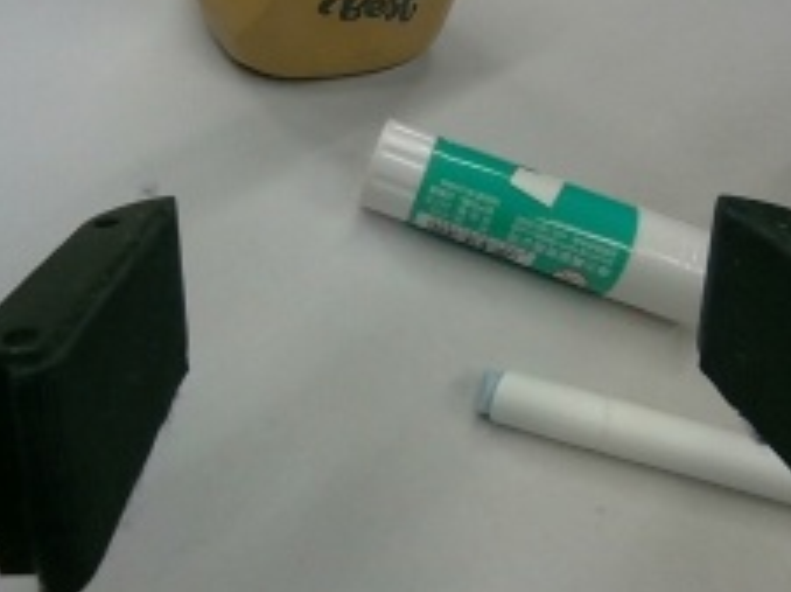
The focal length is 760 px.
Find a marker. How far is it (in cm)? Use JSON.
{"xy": [614, 250], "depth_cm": 19.5}
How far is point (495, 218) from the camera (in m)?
0.198
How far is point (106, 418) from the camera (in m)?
0.075
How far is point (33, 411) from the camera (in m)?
0.064
